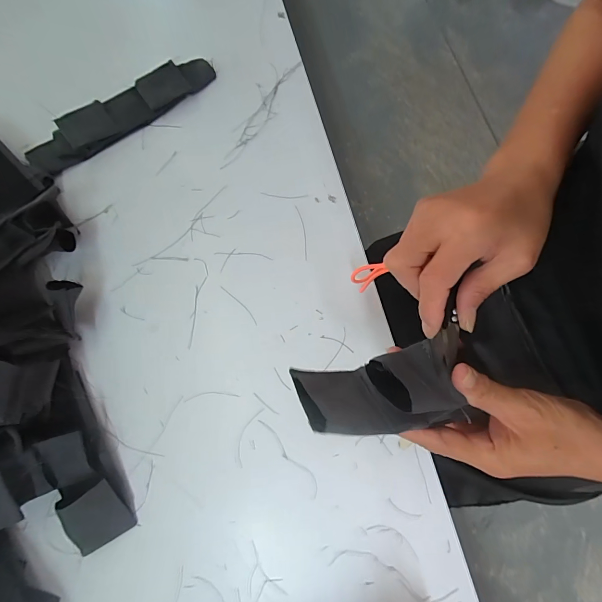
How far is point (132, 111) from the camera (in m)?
0.392
